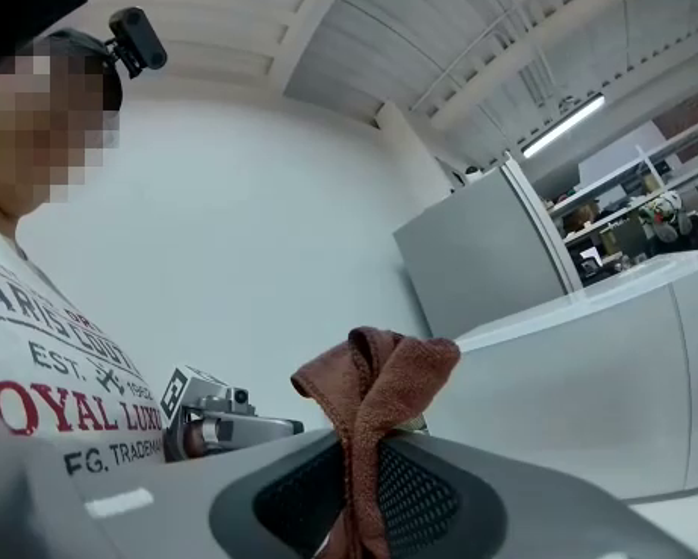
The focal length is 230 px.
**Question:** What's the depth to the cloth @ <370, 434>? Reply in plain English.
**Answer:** Relative to the camera, the cloth @ <370, 434> sits at a depth of 3.2 inches.

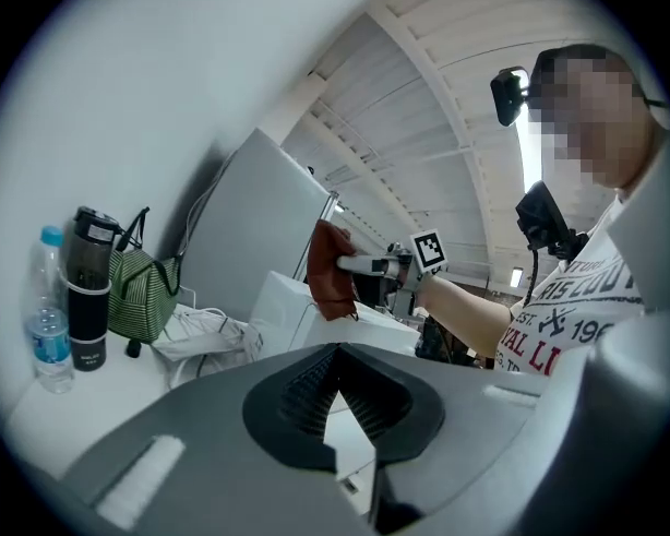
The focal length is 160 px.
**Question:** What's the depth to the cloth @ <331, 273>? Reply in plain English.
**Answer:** Relative to the camera, the cloth @ <331, 273> sits at a depth of 10.6 inches.

